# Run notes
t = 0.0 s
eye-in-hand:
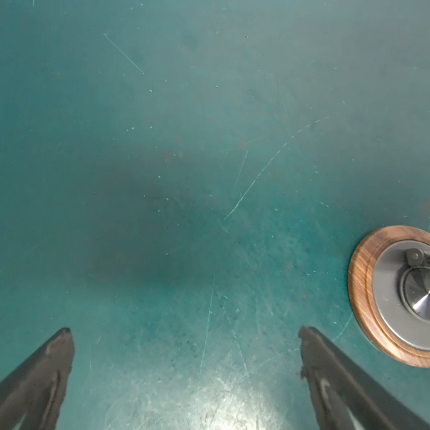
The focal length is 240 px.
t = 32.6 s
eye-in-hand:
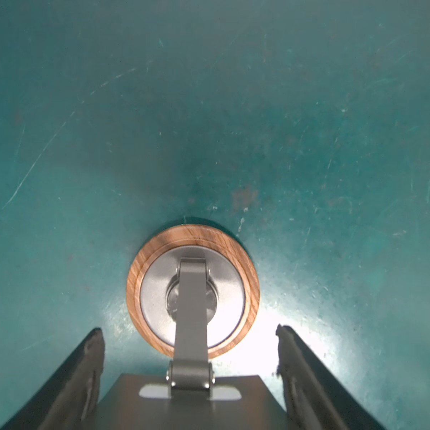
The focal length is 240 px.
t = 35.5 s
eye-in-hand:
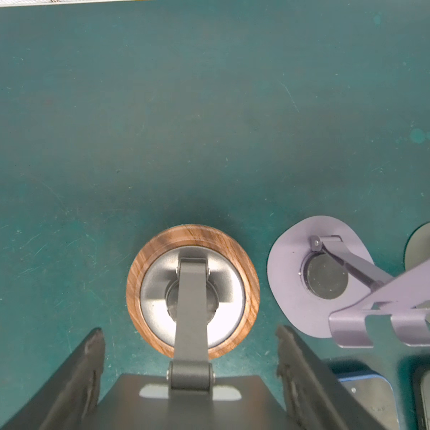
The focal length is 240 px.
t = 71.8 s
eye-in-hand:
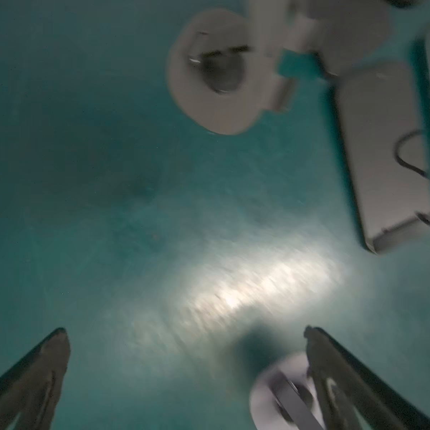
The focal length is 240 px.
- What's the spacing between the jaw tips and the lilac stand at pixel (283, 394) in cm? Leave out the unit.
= 17.4
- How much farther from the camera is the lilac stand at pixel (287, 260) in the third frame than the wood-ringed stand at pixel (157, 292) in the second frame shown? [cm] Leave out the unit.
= 2.8
